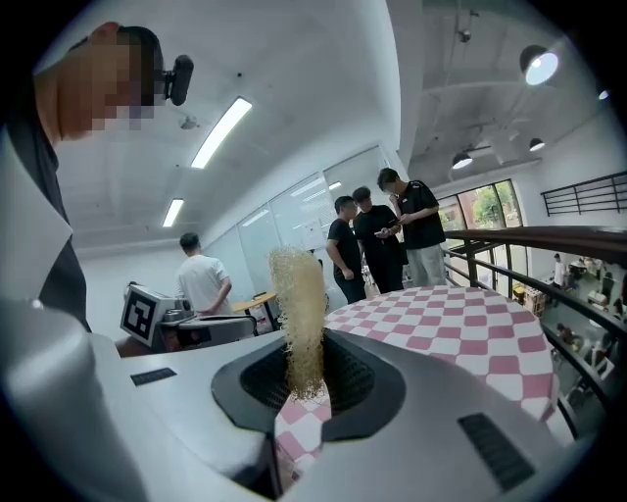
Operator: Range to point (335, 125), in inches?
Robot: 73.6 inches from the camera.
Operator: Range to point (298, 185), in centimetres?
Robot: Approximately 231.8 centimetres.
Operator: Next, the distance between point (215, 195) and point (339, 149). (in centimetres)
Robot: Approximately 321.0 centimetres.
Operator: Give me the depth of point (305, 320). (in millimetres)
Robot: Maybe 87 millimetres.
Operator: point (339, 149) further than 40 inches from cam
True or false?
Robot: true
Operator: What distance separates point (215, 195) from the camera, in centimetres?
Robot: The depth is 324.8 centimetres.
